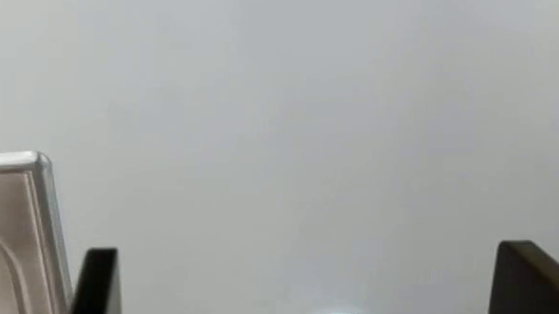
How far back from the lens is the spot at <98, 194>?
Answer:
36 cm
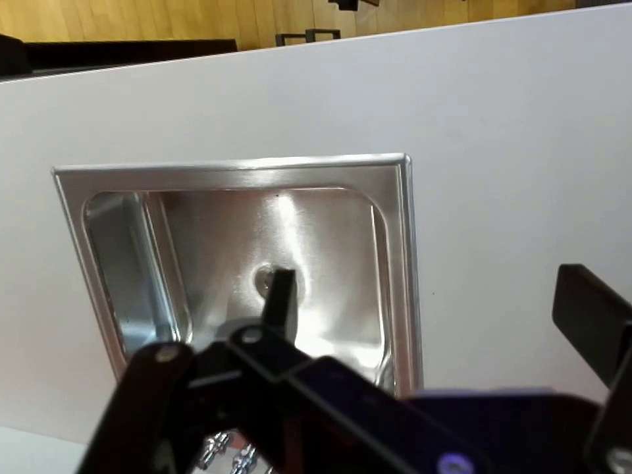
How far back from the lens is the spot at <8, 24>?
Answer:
178 cm
